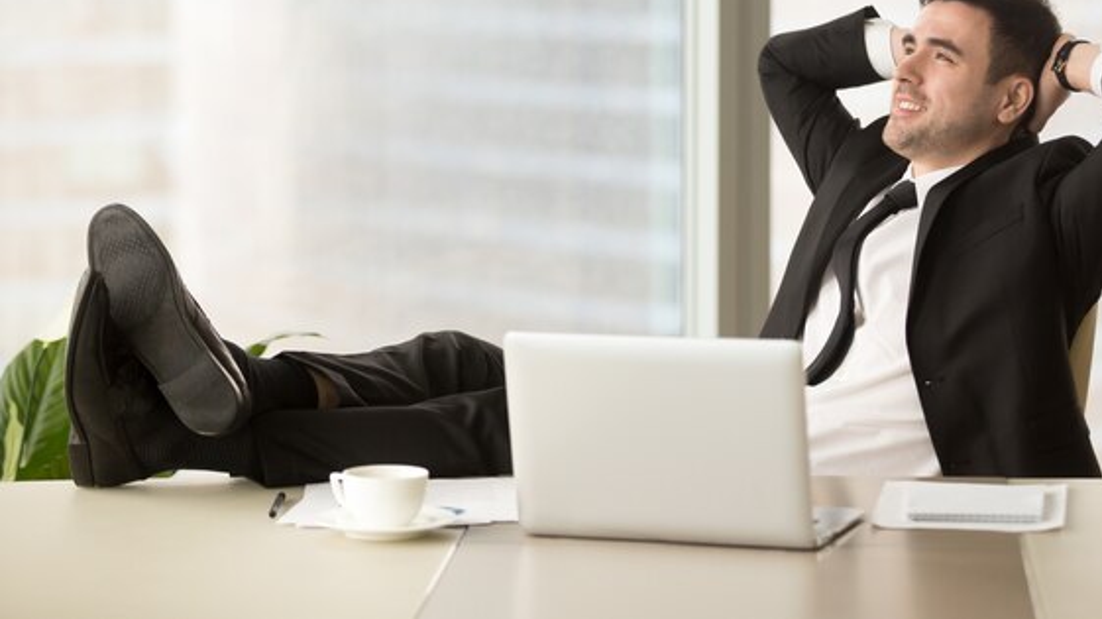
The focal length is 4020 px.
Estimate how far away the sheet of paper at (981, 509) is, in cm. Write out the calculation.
Opposite edges: (874, 504), (1067, 509)
Physical size ≈ 21.1 cm
Apparent size = √((1067 - 874)² + (509 - 504)²) = 193 px
Depth = focal length × physical size / apparent size = 4020 × 21.1 / 193 = 439.5 cm
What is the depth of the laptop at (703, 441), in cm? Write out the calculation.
Opposite edges: (517, 503), (862, 512)
Physical size ≈ 36.0 cm
Apparent size = √((862 - 517)² + (512 - 503)²) = 345 px
Depth = focal length × physical size / apparent size = 4020 × 36.0 / 345 = 419.5 cm
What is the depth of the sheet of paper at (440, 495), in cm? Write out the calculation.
Opposite edges: (285, 510), (517, 506)
Physical size ≈ 25.7 cm
Apparent size = √((517 - 285)² + (510 - 506)²) = 232 px
Depth = focal length × physical size / apparent size = 4020 × 25.7 / 232 = 445.3 cm
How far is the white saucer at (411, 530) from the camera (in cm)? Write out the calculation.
Opposite edges: (330, 527), (456, 520)
Physical size ≈ 13.4 cm
Apparent size = √((456 - 330)² + (527 - 520)²) = 126 px
Depth = focal length × physical size / apparent size = 4020 × 13.4 / 126 = 427.5 cm
